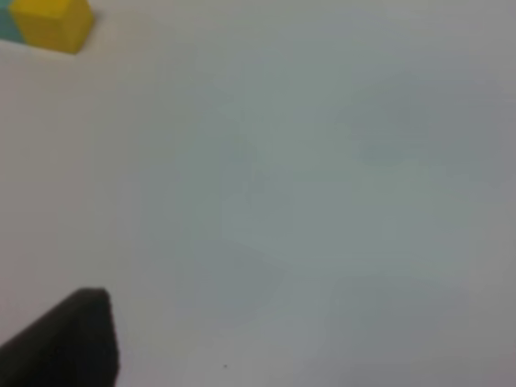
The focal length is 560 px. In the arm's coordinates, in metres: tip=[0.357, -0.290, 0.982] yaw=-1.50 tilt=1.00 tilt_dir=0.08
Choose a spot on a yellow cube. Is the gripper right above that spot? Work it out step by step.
Yellow cube: pixel (52, 12)
Where the gripper would land: below the image
Gap right in the image ≈ -0.173 m
Gap up in the image ≈ 0.286 m
Image right, in the arm's axes = (cos(yaw), sin(yaw)) = (cos(-1.50), sin(-1.50)) = (0.071, -0.997)
Image up, in the arm's axes = (-sin(yaw), cos(yaw)) = (0.997, 0.071)
Move = gap right * image right + gap up * image up = -0.173 * (0.071, -0.997) + 0.286 * (0.997, 0.071) = (0.273, 0.193) m
New position = tip + move = (0.357, -0.290) + (0.273, 0.193) = (0.630, -0.097) m
Length of the move = sqrt(0.273^2 + 0.193^2) = 0.334 m
Lined up (within 0.02 m)? 0.334 >= 0.02, so no
